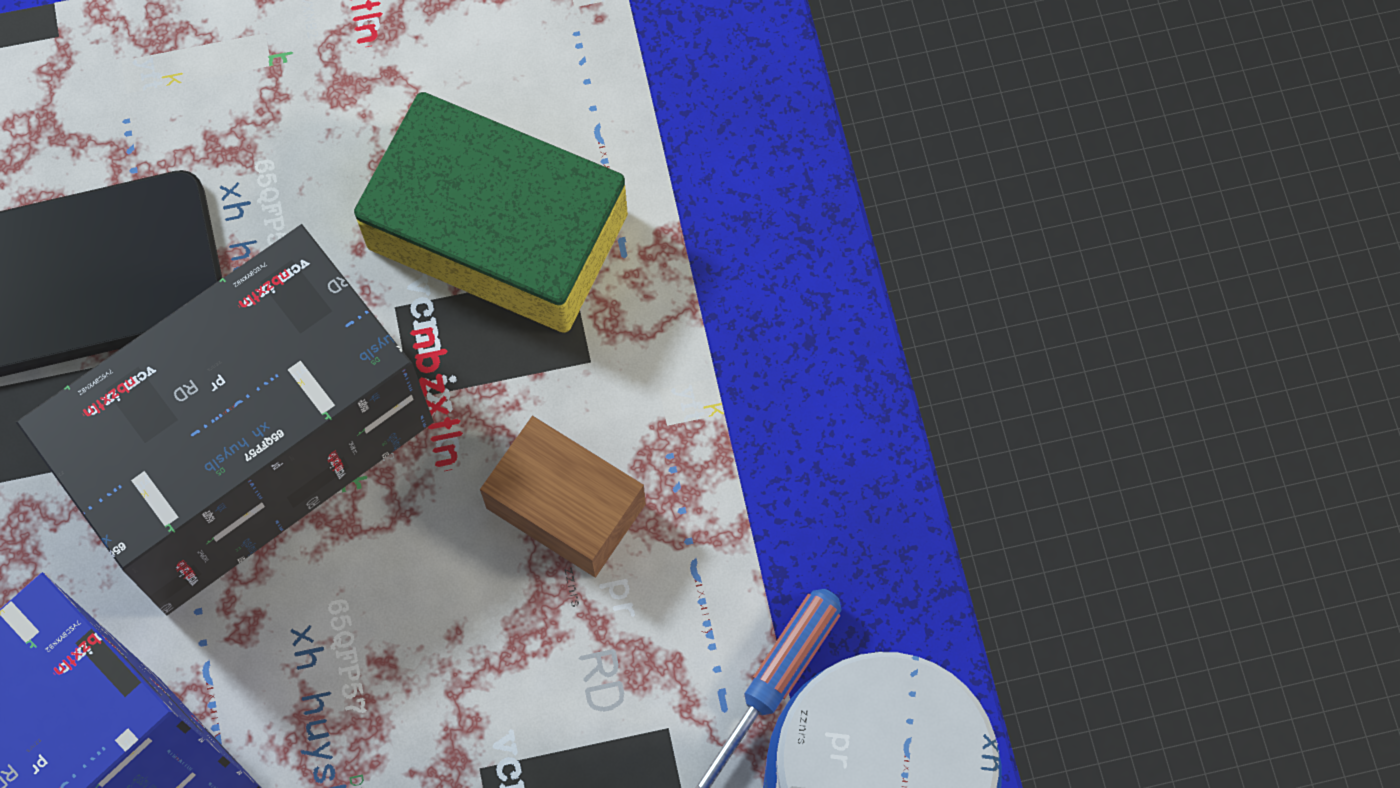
<question>How far is the sponge at column 492, row 211 to the screwdriver at column 781, row 669?
[a] 0.21m
[b] 0.11m</question>
<answer>a</answer>
<question>i need the depth for the box at column 230, row 419
[a] 1.43m
[b] 0.49m
[c] 0.84m</question>
<answer>c</answer>
<question>depth from camera for the screwdriver at column 781, row 669
[a] 1.71m
[b] 0.87m</question>
<answer>b</answer>
<question>Can you tell if the block at column 563, row 496 is closer to the camera than point column 1318, row 52?
[a] No
[b] Yes</question>
<answer>b</answer>
<question>Where along the depth axis is the sponge at column 492, row 211, counting from the camera?
[a] 0.19m
[b] 1.99m
[c] 0.41m
[d] 0.90m</question>
<answer>d</answer>
<question>What is the distance between the camera and point column 1289, row 482?
[a] 0.87m
[b] 0.42m
[c] 1.82m</question>
<answer>c</answer>
